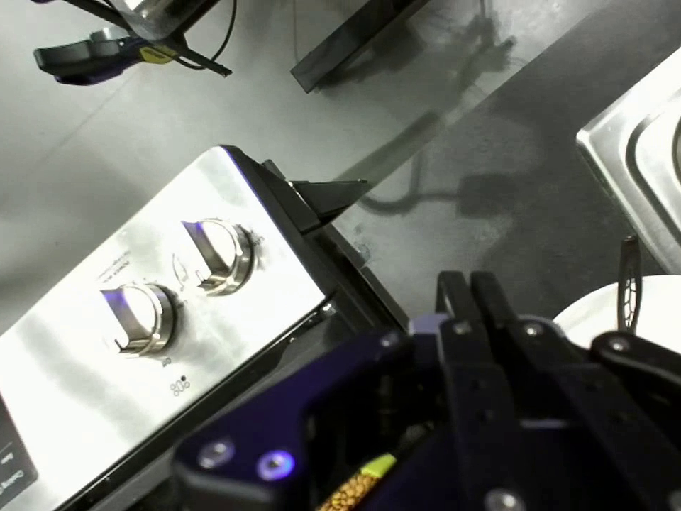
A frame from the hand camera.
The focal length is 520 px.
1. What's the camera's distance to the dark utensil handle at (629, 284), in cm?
29.4 centimeters
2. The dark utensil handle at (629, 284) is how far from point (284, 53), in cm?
118.4 centimeters
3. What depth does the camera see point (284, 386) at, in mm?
103 millimeters
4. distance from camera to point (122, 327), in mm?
336 millimeters
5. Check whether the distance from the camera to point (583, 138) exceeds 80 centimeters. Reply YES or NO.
NO
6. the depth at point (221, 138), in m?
1.374 meters
